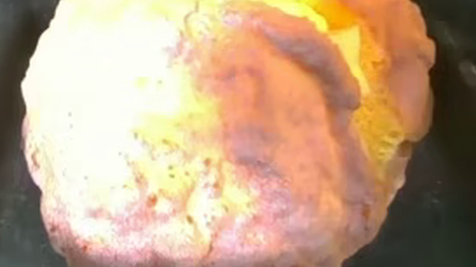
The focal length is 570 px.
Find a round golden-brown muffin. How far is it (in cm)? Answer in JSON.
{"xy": [227, 93], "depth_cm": 7.5}
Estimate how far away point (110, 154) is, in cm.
7.7
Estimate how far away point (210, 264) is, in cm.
7.6
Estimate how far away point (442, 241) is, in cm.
14.7
